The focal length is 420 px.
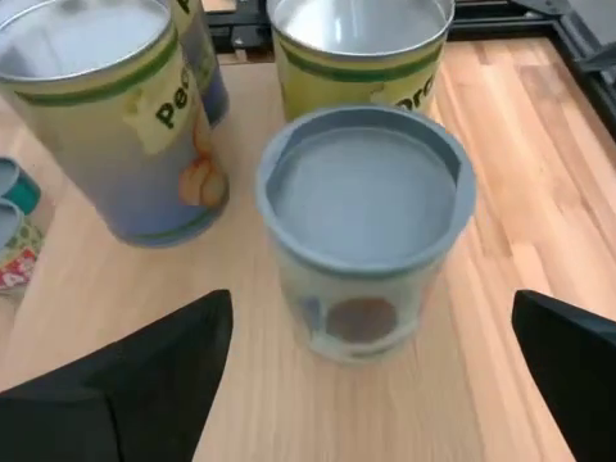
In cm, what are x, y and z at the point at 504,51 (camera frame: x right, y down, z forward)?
(26.3, -23.9, 53.6)

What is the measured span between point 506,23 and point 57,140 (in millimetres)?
586

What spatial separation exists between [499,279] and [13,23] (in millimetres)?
354

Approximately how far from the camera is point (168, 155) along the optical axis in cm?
17.5

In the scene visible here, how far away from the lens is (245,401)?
0.167 meters

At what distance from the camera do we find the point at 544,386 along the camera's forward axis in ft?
0.295

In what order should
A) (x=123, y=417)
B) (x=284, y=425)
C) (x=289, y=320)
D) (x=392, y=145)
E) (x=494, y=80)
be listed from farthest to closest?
(x=494, y=80) > (x=289, y=320) > (x=284, y=425) > (x=392, y=145) > (x=123, y=417)

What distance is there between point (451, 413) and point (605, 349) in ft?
0.329

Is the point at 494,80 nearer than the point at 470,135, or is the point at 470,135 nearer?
the point at 470,135

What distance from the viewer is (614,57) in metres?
0.466

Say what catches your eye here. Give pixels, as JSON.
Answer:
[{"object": "small can", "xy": [363, 225]}]

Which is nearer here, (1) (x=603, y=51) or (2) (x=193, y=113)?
(2) (x=193, y=113)

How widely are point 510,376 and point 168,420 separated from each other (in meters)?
0.299

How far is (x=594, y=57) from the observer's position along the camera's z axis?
46.9 cm

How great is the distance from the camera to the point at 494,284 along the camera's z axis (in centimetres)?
34.7

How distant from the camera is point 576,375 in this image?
0.079 m

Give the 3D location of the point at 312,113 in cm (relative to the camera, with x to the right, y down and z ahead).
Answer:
(0.2, -3.9, 13.8)

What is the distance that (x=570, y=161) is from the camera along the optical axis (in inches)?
16.56
